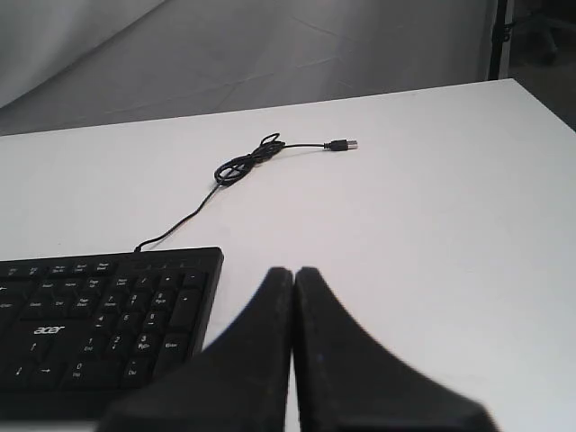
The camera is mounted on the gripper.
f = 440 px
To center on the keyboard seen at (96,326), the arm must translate left.
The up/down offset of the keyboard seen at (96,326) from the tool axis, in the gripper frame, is 12.6 centimeters down.
